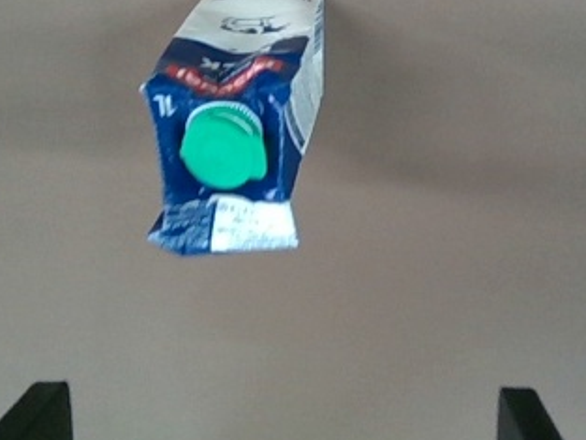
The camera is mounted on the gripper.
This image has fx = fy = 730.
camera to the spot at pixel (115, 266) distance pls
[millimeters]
550 millimeters
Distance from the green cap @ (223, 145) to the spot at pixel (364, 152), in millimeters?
224 millimeters
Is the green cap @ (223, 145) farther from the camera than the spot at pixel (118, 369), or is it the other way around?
the spot at pixel (118, 369)
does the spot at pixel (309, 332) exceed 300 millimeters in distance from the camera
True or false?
true
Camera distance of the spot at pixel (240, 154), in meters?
0.281 meters
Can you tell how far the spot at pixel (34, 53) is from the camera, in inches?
18.7 inches
